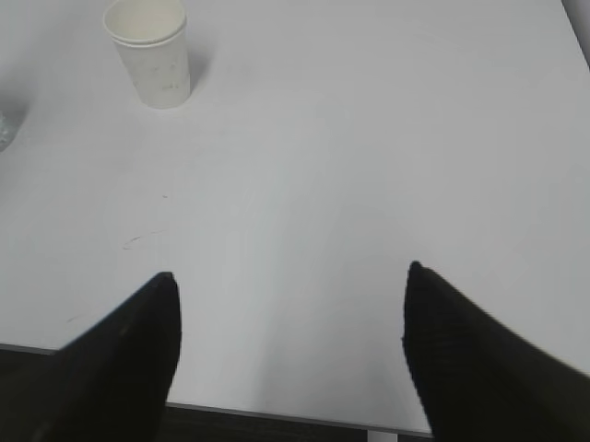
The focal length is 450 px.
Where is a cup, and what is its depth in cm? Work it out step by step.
Location: (149, 51)
Endpoints: (119, 55), (186, 51)
Size in pixels = √((186 - 119)² + (55 - 51)²) = 67 px
Real size ≈ 5.9 cm
Distance = focal length × real size / size in pixels = 450 × 5.9 / 67 = 39.6 cm
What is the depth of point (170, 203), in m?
0.397
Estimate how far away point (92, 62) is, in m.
0.496
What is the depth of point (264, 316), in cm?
34.2
